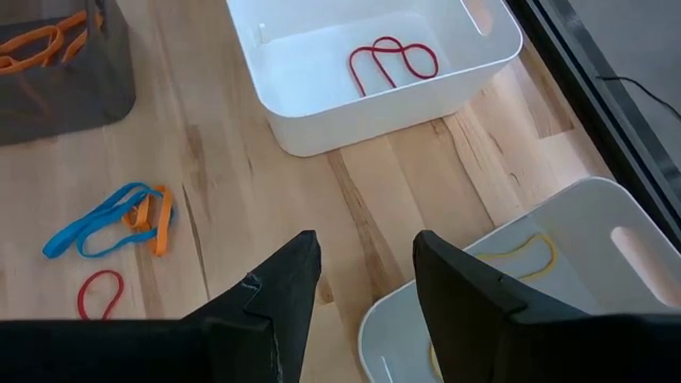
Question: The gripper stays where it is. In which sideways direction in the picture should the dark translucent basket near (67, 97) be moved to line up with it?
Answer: Right

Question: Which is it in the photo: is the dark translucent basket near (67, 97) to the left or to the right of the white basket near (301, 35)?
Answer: Left

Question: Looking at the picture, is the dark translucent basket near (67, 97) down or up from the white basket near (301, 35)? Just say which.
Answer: Down

